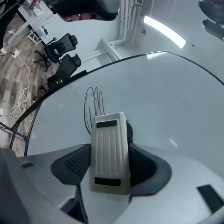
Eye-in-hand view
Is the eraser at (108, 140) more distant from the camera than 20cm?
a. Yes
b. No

b

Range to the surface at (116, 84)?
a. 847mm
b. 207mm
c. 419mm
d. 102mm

b

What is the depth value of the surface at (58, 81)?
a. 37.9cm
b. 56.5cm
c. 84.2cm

c

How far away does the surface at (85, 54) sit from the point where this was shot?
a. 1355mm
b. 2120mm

b

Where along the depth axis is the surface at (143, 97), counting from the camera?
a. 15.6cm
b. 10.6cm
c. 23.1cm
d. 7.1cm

a

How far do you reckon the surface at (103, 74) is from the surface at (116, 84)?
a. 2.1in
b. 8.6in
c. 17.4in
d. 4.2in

d

